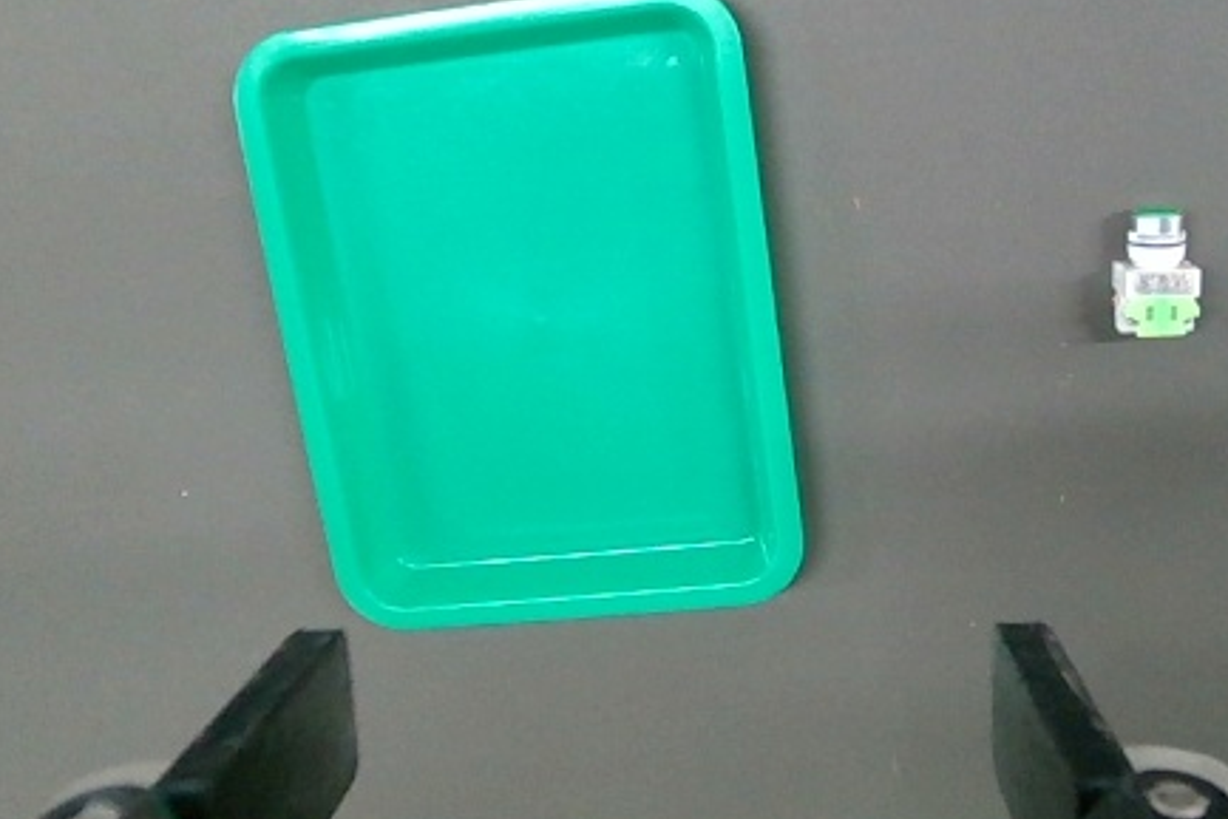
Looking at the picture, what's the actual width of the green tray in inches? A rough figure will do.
10
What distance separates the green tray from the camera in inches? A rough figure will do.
23
